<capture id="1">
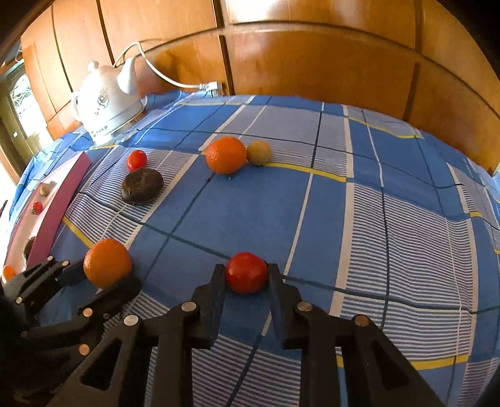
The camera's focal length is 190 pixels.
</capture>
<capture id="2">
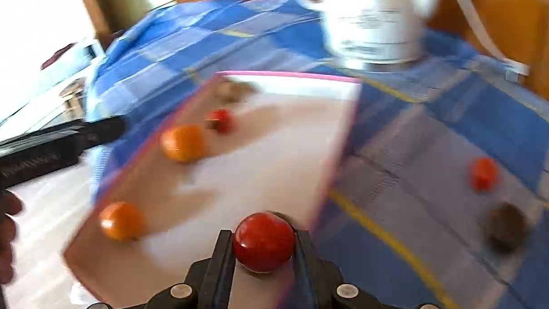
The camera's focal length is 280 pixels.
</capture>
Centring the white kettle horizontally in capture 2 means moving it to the left.
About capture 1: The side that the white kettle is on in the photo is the left.
